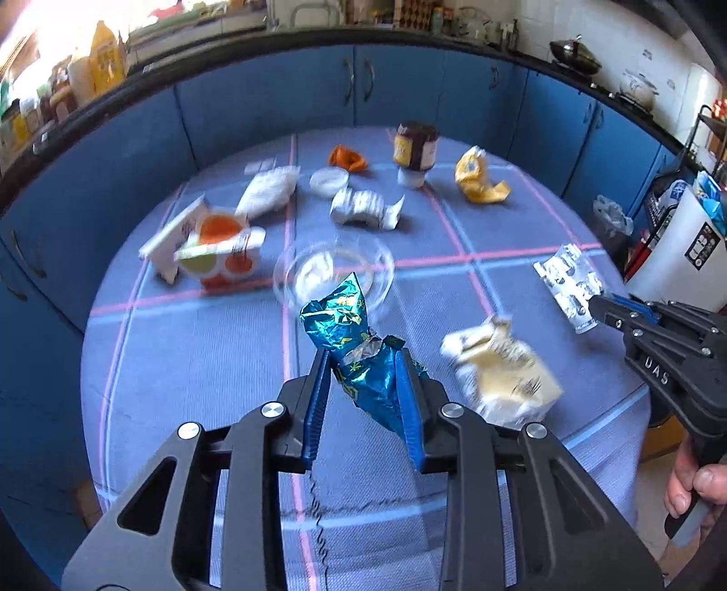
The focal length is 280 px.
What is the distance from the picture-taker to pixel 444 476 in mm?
128

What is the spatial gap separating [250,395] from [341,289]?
0.091 metres

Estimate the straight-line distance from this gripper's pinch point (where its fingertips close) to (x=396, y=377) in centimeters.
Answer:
2.8

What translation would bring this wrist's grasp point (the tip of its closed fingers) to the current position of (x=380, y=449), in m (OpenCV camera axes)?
(0.011, 0.053, 0.010)

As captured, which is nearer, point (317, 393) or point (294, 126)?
point (317, 393)

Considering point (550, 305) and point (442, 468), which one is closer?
point (442, 468)

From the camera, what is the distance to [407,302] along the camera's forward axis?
7.92 inches

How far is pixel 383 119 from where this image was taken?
62.2 cm

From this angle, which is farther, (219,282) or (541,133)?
(541,133)

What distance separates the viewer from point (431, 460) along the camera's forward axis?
0.063 m

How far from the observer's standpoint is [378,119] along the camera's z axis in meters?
0.612

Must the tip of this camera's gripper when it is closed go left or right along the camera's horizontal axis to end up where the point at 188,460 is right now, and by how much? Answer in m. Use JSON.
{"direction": "left", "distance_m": 0.043}

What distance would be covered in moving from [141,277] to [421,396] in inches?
10.85

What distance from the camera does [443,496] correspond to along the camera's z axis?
12.1 cm

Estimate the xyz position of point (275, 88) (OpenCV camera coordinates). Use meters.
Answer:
(-0.154, -0.363, 0.385)

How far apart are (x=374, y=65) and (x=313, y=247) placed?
543 millimetres

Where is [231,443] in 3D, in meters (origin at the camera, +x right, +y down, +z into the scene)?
(-0.037, 0.043, 0.065)

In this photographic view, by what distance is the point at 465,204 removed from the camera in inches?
10.86

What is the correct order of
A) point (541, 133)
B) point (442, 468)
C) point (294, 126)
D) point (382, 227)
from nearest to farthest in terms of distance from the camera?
point (442, 468)
point (382, 227)
point (294, 126)
point (541, 133)

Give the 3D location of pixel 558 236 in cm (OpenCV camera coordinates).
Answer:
(21.8, -6.3, 25.2)

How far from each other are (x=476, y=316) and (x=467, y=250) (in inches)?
2.70

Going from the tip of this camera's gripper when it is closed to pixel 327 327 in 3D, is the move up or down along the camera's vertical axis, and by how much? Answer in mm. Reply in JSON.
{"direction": "up", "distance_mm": 20}

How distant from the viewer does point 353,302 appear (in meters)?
0.132

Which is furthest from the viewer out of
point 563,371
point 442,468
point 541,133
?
point 541,133

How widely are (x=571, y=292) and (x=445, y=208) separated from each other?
151 mm

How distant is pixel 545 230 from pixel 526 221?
0.078 feet

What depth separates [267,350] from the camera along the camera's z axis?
6.99 inches
